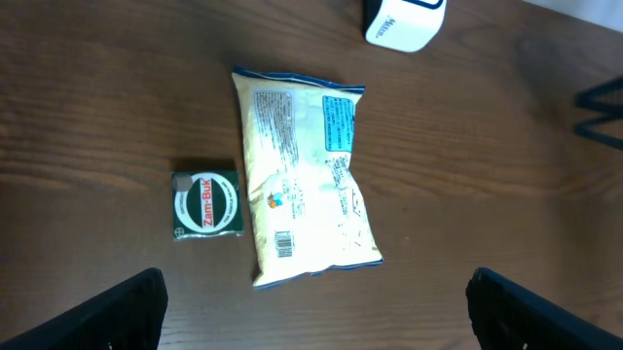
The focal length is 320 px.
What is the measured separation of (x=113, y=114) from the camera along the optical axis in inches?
11.83

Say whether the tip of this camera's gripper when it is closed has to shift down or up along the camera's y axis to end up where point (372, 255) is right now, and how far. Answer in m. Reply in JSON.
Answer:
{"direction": "down", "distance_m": 0.048}

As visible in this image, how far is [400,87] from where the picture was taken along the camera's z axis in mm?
424

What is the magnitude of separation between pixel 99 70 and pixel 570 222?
672mm

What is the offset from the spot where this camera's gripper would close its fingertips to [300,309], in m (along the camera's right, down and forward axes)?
(-0.014, 0.107, 0.236)

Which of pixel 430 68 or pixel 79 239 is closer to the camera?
pixel 79 239

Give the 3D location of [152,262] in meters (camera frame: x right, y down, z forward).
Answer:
(-0.150, 0.081, 0.291)

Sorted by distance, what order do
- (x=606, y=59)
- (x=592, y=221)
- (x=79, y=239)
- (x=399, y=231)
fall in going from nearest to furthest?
(x=79, y=239) → (x=399, y=231) → (x=592, y=221) → (x=606, y=59)

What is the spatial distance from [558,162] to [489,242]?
0.684 ft

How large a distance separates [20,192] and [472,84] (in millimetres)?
551

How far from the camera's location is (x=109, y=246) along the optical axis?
28.2 centimetres

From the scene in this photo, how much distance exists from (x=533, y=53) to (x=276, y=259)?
55.4 centimetres

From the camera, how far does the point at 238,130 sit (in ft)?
1.115

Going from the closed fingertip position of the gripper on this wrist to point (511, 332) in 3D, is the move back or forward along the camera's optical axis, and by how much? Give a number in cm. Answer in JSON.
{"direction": "back", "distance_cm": 1.7}

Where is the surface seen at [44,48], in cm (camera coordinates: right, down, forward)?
(-25.0, -11.8, 29.0)

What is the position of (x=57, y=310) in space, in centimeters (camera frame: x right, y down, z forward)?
(-21.5, 11.3, 26.2)

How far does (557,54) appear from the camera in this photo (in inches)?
21.93

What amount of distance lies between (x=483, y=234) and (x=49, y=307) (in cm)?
48.6

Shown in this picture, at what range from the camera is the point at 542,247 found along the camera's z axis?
46.8 cm

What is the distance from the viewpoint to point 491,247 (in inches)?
17.06

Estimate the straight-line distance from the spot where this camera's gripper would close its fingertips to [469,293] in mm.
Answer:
49

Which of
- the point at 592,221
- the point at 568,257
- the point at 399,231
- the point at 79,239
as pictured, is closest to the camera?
the point at 79,239

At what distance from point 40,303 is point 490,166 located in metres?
0.535

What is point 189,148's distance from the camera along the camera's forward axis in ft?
1.048

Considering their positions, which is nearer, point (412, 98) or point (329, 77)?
point (329, 77)

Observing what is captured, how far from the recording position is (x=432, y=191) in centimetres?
41.5
